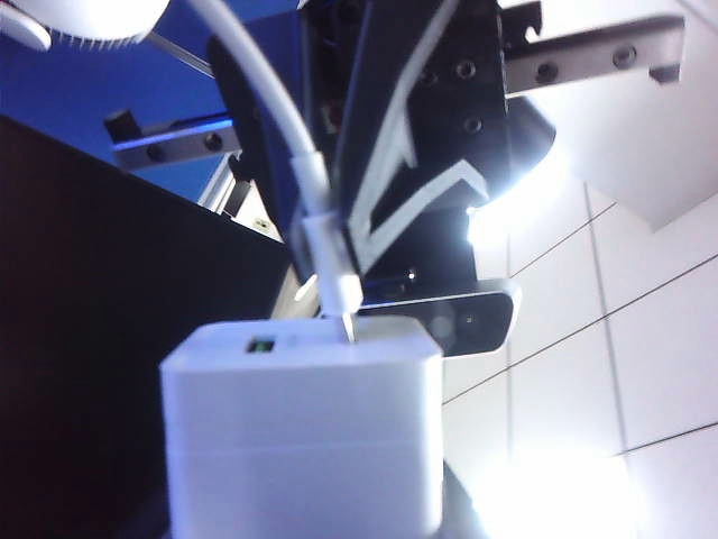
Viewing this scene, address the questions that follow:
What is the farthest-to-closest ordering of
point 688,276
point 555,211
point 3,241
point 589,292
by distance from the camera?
point 555,211 > point 589,292 > point 688,276 > point 3,241

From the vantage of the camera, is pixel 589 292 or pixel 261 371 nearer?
pixel 261 371

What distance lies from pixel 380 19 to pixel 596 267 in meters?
2.723

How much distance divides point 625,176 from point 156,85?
8.219 ft

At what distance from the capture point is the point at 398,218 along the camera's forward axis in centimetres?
12.8

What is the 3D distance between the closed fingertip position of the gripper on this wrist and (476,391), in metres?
2.882

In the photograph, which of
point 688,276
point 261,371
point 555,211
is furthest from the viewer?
point 555,211

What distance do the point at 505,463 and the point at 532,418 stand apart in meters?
0.244

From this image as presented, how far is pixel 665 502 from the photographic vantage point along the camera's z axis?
5.732ft

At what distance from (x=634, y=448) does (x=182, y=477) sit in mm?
2248

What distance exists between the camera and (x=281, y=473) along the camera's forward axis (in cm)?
8.0

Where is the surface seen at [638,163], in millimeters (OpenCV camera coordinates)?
(1351, -516, 2535)

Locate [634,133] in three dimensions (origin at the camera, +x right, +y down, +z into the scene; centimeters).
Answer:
(128.7, -64.5, 245.4)

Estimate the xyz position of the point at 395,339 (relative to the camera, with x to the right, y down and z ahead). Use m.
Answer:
(0.005, 0.013, 0.090)

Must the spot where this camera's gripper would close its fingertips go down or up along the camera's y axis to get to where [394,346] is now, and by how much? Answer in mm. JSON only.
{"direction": "up", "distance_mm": 24}

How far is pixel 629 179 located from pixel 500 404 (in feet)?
4.352

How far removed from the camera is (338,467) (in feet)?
0.266

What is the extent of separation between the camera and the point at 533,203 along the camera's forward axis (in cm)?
331.9

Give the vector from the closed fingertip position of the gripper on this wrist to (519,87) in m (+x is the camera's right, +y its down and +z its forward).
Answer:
(0.055, -0.091, 0.056)

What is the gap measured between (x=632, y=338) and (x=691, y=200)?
816 mm

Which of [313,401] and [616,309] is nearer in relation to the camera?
[313,401]

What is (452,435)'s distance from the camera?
2.815 metres

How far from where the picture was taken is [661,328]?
2128mm

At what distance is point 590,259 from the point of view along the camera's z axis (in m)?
2.648

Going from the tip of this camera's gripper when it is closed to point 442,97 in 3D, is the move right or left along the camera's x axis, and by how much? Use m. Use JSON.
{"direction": "right", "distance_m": 0.031}

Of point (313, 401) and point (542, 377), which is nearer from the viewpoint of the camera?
point (313, 401)

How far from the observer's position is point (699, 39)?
2.143 metres
